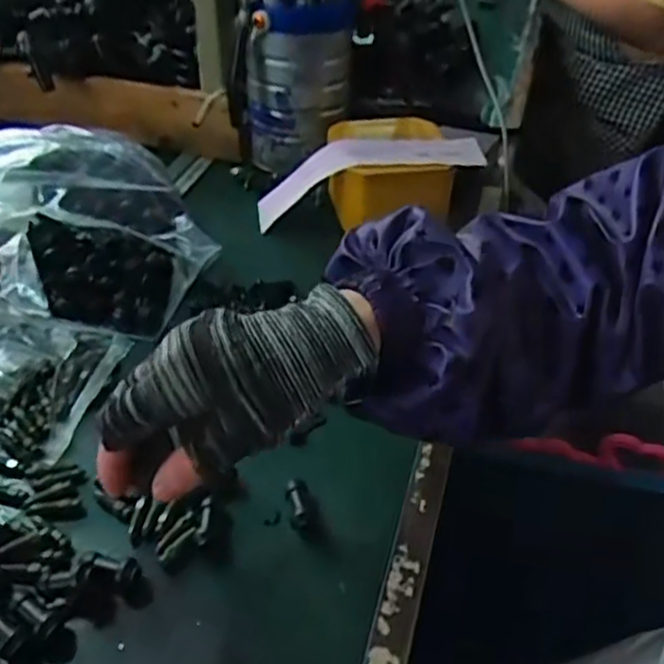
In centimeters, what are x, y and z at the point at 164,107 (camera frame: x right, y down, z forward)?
(-17.1, -22.9, 71.4)

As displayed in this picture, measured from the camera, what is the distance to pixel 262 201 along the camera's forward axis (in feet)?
2.124

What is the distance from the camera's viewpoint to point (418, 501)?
41.4 centimetres

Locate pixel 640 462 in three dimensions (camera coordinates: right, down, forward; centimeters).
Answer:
(31.5, 13.3, 72.1)

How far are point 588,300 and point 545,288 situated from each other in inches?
0.79

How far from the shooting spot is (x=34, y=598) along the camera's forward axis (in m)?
0.353

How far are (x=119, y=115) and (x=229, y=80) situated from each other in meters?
0.141

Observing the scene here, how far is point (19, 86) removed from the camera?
77.3 cm

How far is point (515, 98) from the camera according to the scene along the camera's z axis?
0.875 metres

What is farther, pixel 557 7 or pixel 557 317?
pixel 557 7

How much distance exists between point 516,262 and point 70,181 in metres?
0.381

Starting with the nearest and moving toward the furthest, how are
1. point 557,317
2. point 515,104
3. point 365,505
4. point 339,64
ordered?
point 557,317
point 365,505
point 339,64
point 515,104

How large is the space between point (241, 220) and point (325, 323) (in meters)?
0.359

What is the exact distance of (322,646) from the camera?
0.350 meters

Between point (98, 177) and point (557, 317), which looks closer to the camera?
point (557, 317)

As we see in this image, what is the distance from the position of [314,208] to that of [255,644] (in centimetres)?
40.9

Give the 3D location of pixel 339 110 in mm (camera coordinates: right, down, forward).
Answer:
(7, -215, 681)

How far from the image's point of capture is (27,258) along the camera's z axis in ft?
1.645

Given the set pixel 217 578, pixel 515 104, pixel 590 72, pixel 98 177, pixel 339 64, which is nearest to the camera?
pixel 217 578

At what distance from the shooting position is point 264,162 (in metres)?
0.705

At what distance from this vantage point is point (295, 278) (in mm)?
572

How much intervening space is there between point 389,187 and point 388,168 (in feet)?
0.055

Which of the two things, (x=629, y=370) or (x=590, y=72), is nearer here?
(x=629, y=370)
